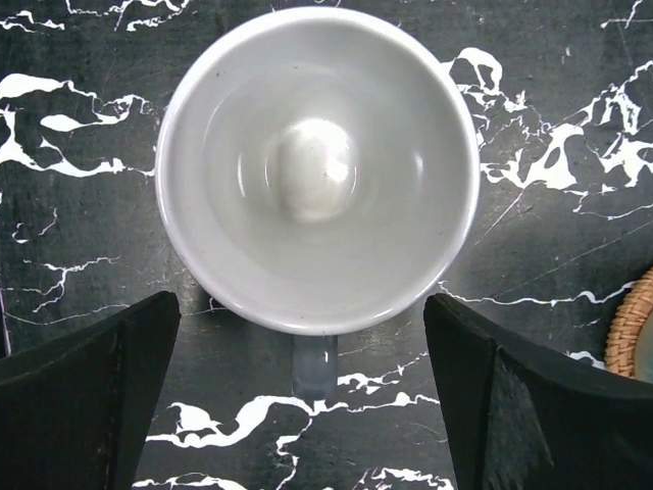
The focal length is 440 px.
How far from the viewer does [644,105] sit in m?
0.188

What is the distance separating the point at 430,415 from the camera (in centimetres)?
20.8

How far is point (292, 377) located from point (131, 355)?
10.1 centimetres

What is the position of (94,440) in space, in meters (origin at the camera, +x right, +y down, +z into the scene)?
(-0.050, 0.042, 0.093)

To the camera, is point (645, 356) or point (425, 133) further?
point (645, 356)

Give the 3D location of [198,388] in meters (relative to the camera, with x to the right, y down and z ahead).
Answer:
(-0.058, 0.065, 0.200)

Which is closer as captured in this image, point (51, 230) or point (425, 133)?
point (425, 133)

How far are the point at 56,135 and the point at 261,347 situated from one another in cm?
12.3

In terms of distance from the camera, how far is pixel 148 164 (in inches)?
7.15

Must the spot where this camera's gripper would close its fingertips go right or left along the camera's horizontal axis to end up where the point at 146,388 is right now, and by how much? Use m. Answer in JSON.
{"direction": "left", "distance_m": 0.040}

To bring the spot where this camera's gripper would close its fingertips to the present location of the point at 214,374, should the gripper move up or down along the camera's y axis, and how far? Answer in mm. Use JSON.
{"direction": "down", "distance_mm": 39}

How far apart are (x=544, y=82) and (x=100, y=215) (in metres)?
0.194

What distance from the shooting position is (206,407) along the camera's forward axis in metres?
0.202

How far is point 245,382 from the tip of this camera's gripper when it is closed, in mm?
73

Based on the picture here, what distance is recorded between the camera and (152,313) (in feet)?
0.413

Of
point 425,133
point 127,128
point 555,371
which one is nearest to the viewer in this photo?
point 555,371

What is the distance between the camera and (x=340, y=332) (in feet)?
0.326

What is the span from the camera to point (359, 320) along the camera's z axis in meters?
0.099

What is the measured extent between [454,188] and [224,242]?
2.10 inches

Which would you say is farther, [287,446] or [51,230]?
[287,446]

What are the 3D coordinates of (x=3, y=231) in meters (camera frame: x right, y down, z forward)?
(-0.136, -0.006, 0.183)

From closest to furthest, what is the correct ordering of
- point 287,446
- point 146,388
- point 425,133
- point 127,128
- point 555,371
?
point 555,371
point 425,133
point 146,388
point 127,128
point 287,446

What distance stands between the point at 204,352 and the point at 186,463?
0.188 ft

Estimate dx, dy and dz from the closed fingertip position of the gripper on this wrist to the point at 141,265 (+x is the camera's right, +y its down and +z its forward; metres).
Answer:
(-0.070, -0.010, 0.040)

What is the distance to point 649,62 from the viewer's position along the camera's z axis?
0.608 ft

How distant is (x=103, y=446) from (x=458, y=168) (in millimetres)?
99

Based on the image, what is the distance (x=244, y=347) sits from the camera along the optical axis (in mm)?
198
